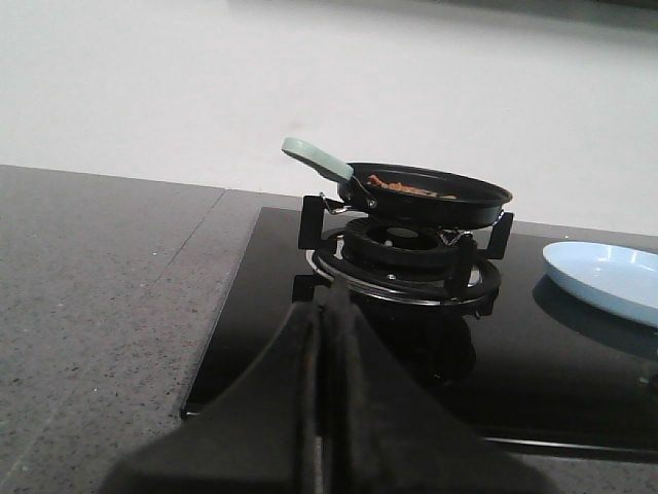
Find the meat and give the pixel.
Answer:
[406,187]

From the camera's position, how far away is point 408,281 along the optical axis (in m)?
0.421

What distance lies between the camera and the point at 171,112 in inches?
27.62

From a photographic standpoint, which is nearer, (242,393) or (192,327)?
(242,393)

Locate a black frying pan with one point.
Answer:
(430, 196)

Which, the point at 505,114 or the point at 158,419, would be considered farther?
the point at 505,114

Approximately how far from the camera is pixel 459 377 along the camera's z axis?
1.024ft

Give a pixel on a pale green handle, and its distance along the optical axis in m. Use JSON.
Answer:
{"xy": [318, 160], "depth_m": 0.367}

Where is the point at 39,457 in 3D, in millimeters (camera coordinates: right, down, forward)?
(-126, 101, 220)

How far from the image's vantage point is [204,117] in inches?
27.77

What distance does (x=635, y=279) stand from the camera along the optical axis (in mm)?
507

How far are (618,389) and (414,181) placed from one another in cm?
27.8

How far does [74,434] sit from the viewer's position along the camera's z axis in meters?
0.236

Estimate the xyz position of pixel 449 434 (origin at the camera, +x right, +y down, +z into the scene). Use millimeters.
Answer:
(16, 28, 67)

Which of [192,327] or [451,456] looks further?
[192,327]

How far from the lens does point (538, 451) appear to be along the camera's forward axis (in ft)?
0.858

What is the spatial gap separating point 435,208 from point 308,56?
379 mm

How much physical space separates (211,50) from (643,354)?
0.594 metres

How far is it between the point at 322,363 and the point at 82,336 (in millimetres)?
260

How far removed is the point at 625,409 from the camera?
298 millimetres
